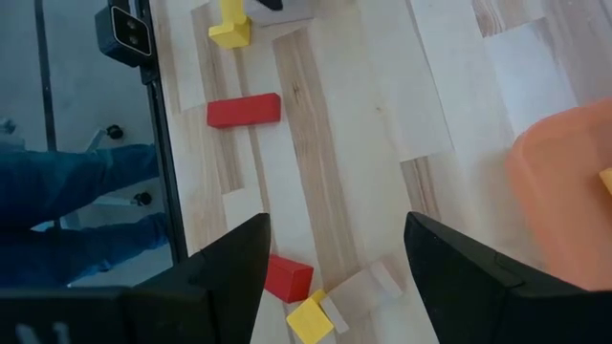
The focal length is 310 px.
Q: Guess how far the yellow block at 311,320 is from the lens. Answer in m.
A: around 0.252 metres
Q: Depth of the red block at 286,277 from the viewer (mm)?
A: around 275 millimetres
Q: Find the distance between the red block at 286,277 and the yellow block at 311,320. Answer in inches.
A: around 1.7 inches
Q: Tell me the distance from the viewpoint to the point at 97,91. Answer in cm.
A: around 159.5 centimetres
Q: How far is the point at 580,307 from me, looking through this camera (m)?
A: around 0.044 metres
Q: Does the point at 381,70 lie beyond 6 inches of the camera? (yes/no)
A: yes
